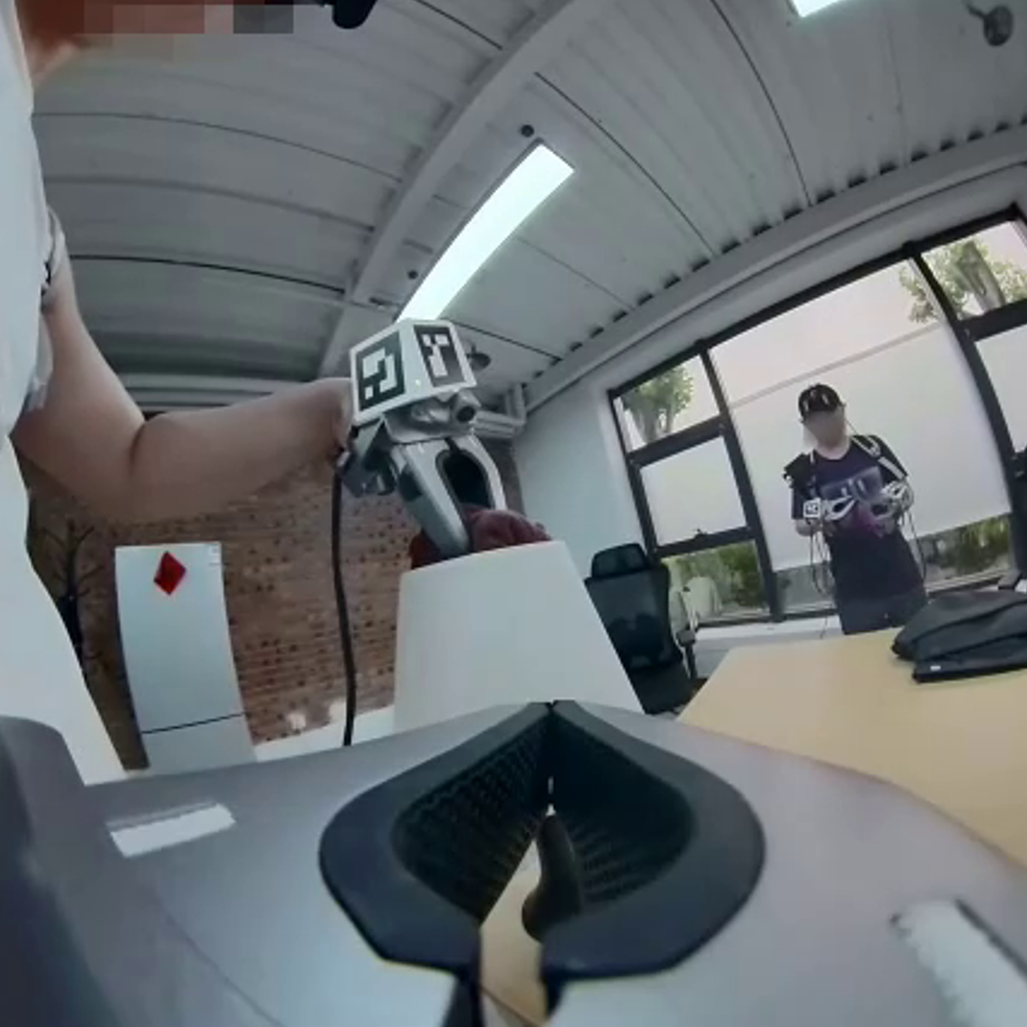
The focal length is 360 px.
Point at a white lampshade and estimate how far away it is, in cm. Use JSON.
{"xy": [501, 626], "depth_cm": 23.3}
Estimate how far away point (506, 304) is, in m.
2.307
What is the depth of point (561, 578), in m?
0.266
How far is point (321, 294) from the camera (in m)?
1.694
